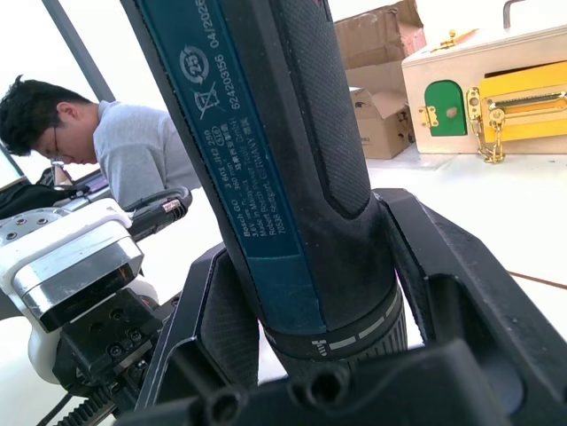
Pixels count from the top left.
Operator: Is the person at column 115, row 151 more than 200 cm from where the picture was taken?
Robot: no
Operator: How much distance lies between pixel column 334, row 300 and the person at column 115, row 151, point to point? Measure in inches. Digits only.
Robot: 37.1
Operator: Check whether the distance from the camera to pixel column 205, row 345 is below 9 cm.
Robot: yes
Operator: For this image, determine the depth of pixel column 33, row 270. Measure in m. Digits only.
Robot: 0.108
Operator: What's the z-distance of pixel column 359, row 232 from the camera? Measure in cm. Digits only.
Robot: 6.8
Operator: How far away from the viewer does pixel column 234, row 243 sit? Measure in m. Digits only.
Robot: 0.069
